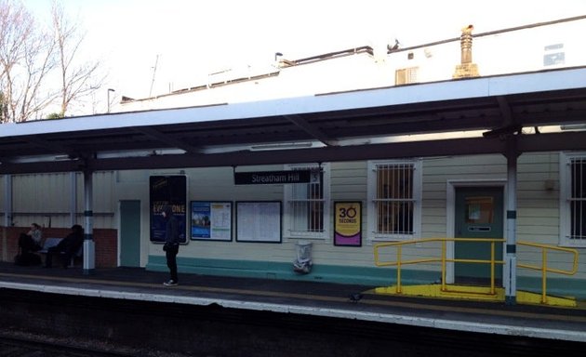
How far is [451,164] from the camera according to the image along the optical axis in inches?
394

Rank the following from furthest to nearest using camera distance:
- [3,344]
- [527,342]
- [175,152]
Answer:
[175,152], [3,344], [527,342]

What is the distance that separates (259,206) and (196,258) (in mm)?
2040

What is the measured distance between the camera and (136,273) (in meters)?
11.9

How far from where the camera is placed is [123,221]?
44.0 feet

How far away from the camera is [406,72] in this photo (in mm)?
14586

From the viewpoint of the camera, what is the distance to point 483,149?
7.67 meters

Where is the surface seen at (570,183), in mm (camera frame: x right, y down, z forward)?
(4842, 89, 9125)

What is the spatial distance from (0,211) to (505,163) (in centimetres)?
1427

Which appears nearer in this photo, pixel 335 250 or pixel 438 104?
pixel 438 104

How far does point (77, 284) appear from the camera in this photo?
375 inches

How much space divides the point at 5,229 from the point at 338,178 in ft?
35.1

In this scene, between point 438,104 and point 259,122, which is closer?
point 438,104

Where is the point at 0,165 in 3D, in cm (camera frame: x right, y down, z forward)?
(-666, -29, 1191)

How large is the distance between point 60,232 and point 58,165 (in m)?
4.25

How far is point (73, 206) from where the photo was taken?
557 inches

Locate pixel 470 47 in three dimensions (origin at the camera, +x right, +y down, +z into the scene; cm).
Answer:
(415, -306, 1226)

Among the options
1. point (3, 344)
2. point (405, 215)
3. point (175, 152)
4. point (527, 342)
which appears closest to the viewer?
point (527, 342)

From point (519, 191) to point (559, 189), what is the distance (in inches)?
25.5

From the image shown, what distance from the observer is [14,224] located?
15539 mm

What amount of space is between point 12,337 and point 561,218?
31.9ft

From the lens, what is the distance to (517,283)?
939cm

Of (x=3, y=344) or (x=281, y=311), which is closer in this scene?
(x=281, y=311)
